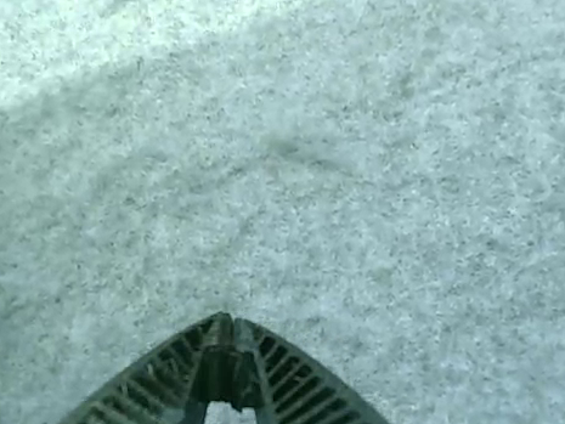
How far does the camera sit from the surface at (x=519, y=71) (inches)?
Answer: 7.8
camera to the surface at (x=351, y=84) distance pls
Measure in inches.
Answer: 7.9
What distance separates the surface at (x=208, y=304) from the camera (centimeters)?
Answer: 16.7
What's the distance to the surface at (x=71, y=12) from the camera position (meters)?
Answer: 0.225
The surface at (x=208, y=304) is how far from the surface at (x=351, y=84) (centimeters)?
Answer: 9.5
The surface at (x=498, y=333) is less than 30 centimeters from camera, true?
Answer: Yes.
